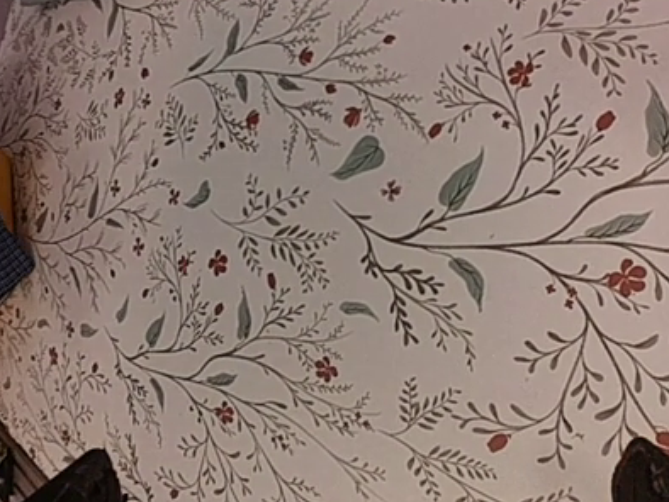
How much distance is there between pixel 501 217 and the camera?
0.255 m

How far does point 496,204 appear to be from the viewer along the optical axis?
0.842 feet

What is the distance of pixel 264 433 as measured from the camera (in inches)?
13.18

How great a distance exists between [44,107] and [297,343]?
0.422m

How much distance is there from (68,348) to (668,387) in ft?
1.532

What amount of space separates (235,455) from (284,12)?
282mm

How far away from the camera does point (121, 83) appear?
18.04 inches

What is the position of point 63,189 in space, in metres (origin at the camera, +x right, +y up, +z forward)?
(-0.258, 0.054, 0.507)

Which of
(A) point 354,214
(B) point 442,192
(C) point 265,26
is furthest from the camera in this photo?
(C) point 265,26

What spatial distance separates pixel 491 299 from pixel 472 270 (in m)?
0.016

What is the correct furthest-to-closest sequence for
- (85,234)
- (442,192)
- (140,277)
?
(85,234)
(140,277)
(442,192)

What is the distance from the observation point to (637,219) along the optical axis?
21.7 cm

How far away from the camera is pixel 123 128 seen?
448 mm

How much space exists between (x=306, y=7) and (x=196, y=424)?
0.280 metres

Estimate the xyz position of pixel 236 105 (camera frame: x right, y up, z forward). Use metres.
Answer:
(-0.064, 0.094, 0.365)

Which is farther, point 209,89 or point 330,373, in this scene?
point 209,89

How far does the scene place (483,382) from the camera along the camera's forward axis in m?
0.256

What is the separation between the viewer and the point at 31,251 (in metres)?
0.547

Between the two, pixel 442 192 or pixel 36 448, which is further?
pixel 36 448

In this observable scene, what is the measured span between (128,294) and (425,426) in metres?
0.260

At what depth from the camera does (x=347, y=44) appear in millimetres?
314

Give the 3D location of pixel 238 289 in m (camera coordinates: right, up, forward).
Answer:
(-0.059, -0.024, 0.353)

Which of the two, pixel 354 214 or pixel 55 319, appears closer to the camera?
pixel 354 214
